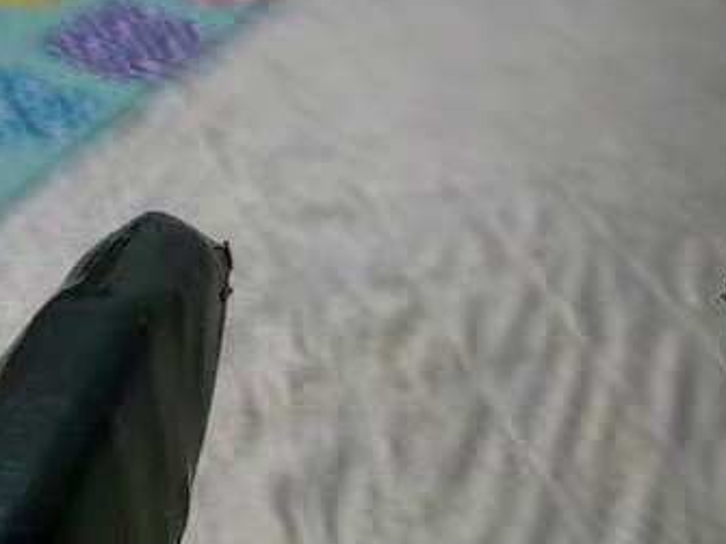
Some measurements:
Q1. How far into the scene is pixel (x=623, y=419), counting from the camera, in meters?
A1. 0.581 m

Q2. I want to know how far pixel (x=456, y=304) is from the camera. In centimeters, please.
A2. 64.0 cm

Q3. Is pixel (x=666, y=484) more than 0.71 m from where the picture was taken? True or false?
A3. false

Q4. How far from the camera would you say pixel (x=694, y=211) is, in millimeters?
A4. 763 mm

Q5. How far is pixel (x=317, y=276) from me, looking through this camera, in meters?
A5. 0.644 m

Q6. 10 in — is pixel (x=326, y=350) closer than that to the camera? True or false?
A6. false

